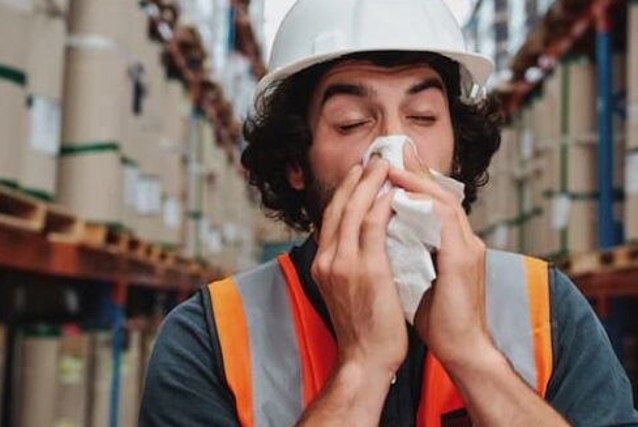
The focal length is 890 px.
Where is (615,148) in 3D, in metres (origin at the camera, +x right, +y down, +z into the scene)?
(1.86, -0.41, 5.47)

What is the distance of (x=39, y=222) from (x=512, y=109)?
17.5ft

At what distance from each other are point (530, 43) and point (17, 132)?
416 centimetres

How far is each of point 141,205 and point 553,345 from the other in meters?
4.20

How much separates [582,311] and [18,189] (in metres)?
2.71

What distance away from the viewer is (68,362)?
440cm

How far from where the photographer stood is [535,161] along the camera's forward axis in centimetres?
657

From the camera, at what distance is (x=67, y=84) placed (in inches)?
175

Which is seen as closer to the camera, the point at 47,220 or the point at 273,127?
the point at 273,127

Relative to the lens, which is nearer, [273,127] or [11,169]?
[273,127]

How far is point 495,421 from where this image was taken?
140cm

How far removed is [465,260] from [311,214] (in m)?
0.57

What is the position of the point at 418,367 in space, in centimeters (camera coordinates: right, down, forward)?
(19, 29, 169)

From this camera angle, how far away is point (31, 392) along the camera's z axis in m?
4.08

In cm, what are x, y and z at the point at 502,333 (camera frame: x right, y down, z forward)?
(34, 22, 164)

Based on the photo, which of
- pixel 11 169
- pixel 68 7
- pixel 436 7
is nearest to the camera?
pixel 436 7

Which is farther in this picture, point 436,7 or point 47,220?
point 47,220

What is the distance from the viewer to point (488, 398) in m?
1.41

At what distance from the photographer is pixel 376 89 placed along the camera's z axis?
6.10 ft

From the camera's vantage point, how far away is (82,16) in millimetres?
4438

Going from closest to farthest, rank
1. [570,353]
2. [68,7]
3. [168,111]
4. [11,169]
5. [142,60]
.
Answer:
[570,353]
[11,169]
[68,7]
[142,60]
[168,111]

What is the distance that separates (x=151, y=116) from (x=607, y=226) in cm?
291

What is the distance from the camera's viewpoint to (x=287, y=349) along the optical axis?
164 cm
